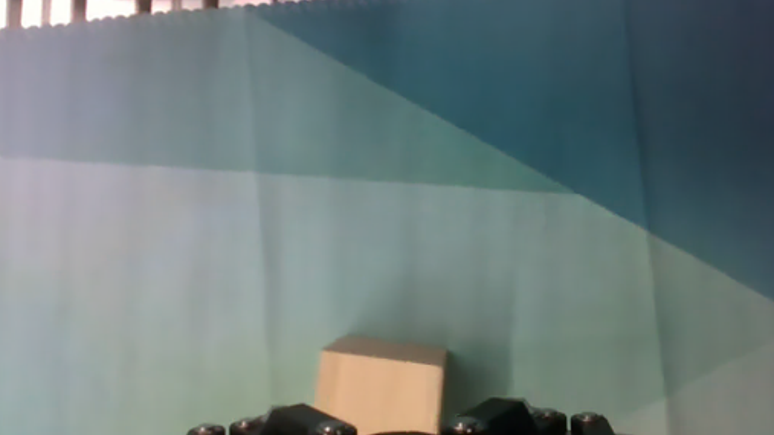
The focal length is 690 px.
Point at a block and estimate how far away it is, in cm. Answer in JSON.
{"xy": [380, 377], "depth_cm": 32.4}
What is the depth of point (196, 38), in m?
0.40
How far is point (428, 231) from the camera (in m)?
0.38
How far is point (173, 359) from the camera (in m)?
0.39
